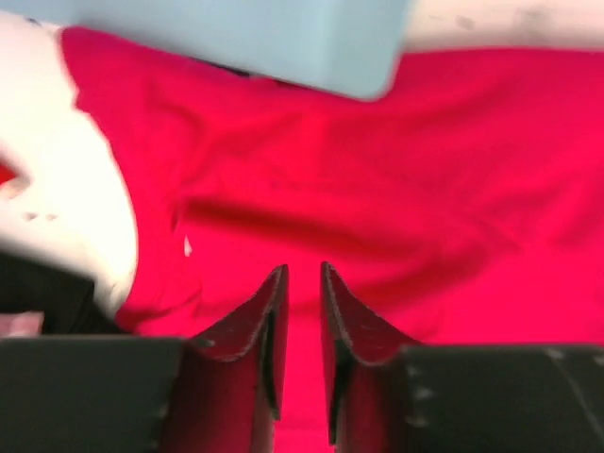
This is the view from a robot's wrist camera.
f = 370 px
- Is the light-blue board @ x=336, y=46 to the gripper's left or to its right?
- right
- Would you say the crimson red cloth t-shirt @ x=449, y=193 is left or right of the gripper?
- right
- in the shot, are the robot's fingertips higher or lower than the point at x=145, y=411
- higher
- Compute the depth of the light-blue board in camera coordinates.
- 0.162 metres
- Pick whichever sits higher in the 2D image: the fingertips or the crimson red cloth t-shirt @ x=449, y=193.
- the crimson red cloth t-shirt @ x=449, y=193
